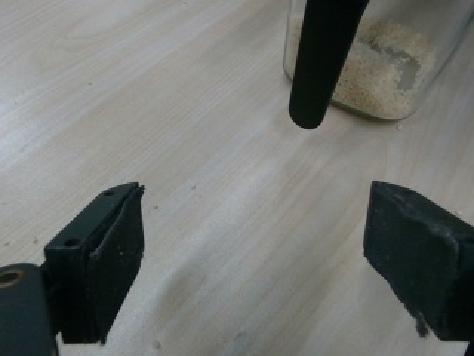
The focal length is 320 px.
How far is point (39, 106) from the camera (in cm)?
17.7
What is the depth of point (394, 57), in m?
0.14
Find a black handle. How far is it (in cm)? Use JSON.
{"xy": [332, 17], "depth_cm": 10.1}
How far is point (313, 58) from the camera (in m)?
0.12
